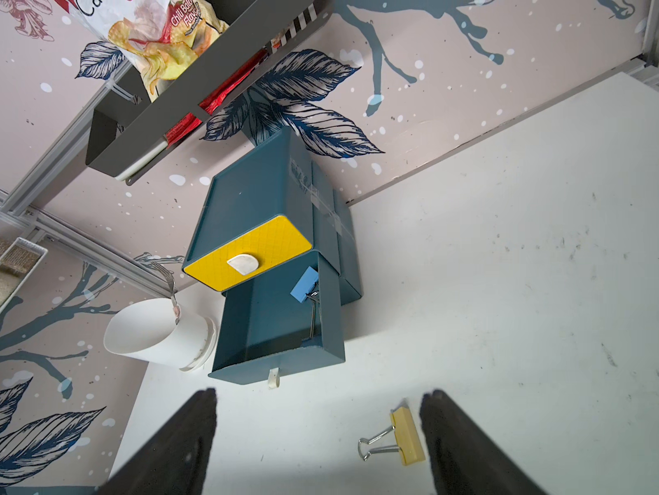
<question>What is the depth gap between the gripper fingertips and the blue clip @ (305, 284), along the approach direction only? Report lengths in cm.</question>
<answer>29.9</answer>
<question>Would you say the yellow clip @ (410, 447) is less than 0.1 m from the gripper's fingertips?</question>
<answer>nope</answer>
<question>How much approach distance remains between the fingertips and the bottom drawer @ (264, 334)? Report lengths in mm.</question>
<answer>278</answer>
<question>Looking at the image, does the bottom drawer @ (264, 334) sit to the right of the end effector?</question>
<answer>nope</answer>
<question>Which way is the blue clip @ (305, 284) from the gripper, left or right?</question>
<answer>left</answer>
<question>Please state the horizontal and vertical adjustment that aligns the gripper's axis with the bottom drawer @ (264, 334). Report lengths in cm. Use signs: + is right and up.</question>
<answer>-8.7, -23.2</answer>
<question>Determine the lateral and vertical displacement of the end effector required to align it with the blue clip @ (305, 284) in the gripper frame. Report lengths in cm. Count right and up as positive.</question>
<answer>-2.0, -15.6</answer>
